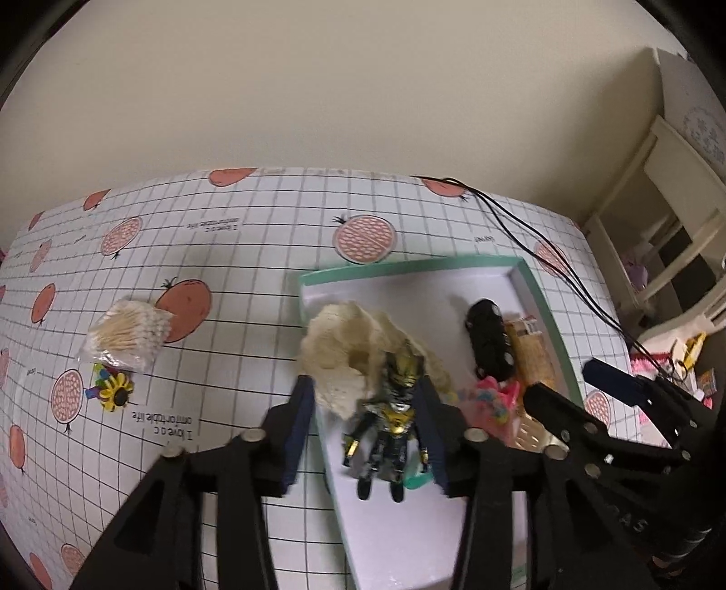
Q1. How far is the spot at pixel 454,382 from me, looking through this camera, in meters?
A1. 0.197

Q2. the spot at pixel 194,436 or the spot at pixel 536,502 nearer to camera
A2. spot at pixel 536,502

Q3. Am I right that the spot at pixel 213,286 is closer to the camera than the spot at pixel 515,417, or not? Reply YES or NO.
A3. NO

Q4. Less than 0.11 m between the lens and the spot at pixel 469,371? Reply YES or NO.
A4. NO

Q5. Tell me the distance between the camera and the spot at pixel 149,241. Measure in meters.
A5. 0.229

